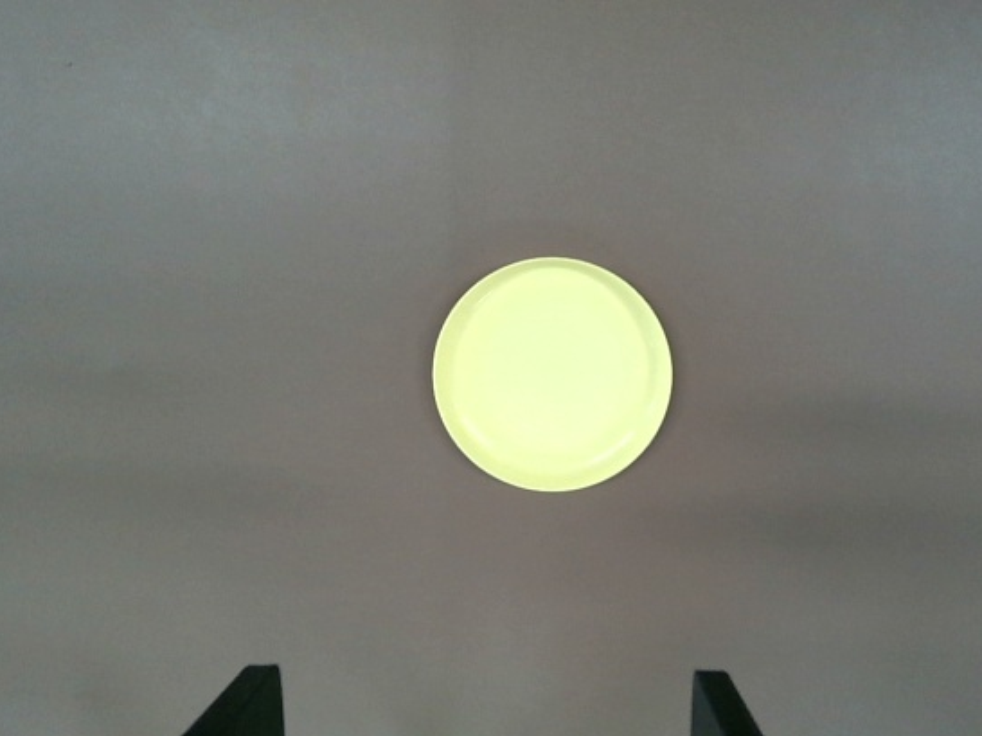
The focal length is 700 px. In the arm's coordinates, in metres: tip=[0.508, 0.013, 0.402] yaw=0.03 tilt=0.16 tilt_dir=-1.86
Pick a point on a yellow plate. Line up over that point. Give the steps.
Yellow plate: pixel (554, 360)
Spot straight below the gripper: (547, 373)
Error right in the picture ≈ 0.006 m
Error up in the picture ≈ 0.010 m
Picture right, in the arm's axes = (cos(yaw), sin(yaw)) = (cos(0.03), sin(0.03)) = (1.000, 0.030)
Picture up, in the arm's axes = (-sin(yaw), cos(yaw)) = (-0.030, 1.000)
Move = error right × picture right + error up × picture up = 0.006 × (1.000, 0.030) + 0.010 × (-0.030, 1.000) = (0.006, 0.010) m
Goal = tip + move = (0.508, 0.013) + (0.006, 0.010) = (0.514, 0.023) m
Distance to move = √(0.006² + 0.010²) = 0.012 m
Lined up already (within 0.02 m)? 0.012 < 0.02, so yes
